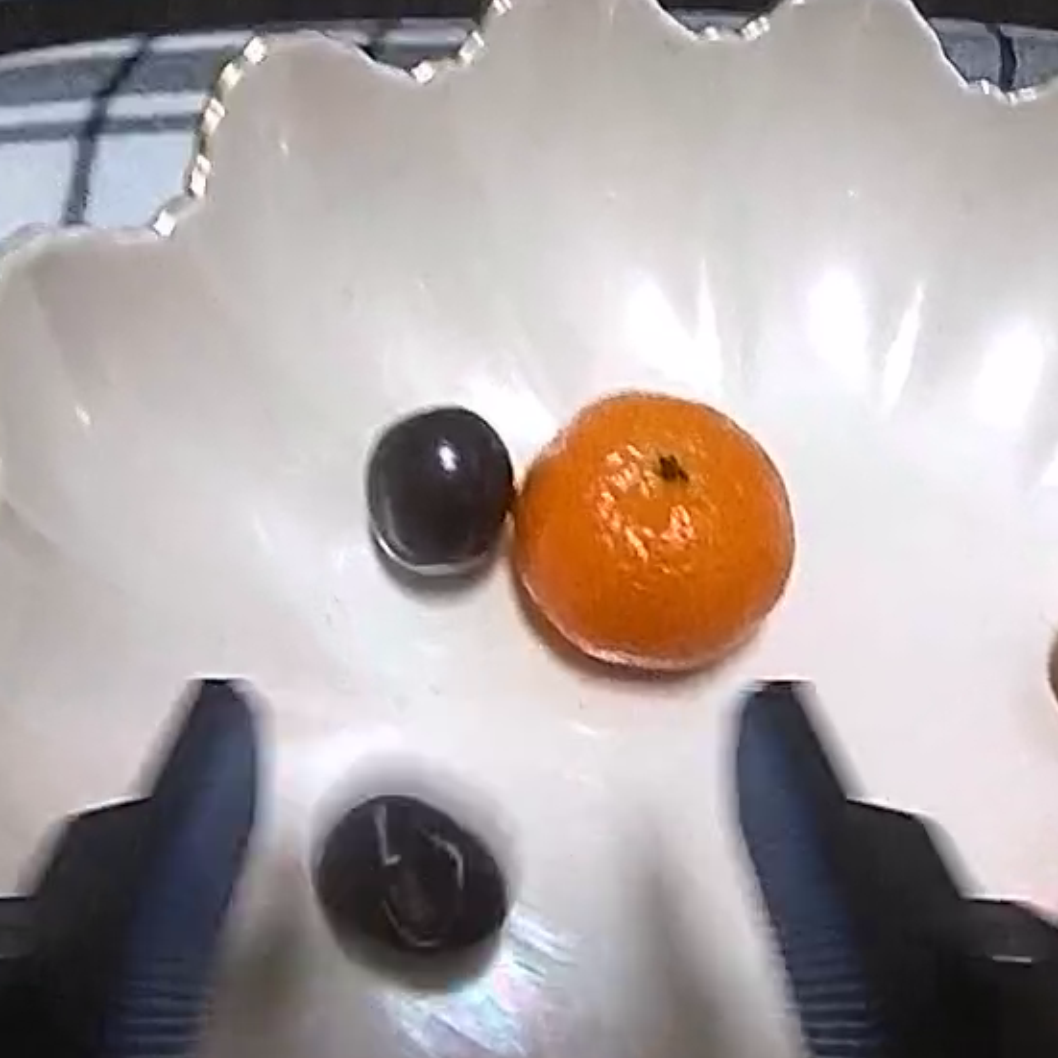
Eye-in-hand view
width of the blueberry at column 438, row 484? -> About 2.4 cm across.
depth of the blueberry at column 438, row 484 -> Approximately 19.1 cm.
